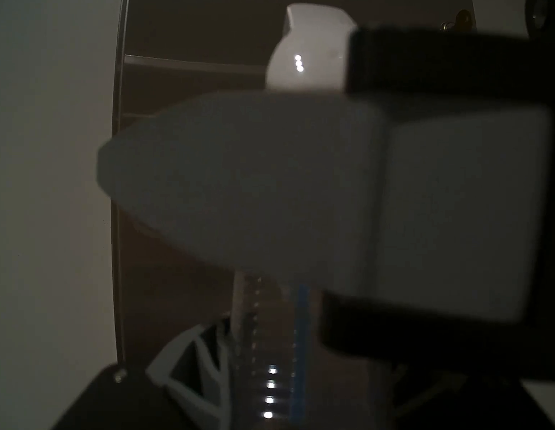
Calculate the distance from pixel <45, 374> to pixel <553, 390>. Give it in millimetres. Digits only.
Answer: 537
What's farther from the viewpoint: pixel <553, 390> or pixel <431, 113>?
Answer: pixel <553, 390>
Could you check which is nearer to the camera, pixel <38, 95> or pixel <122, 94>?
Answer: pixel <122, 94>
So how far away from us is pixel <45, 374> in this picture (millimetres)? Digits only.
Answer: 273
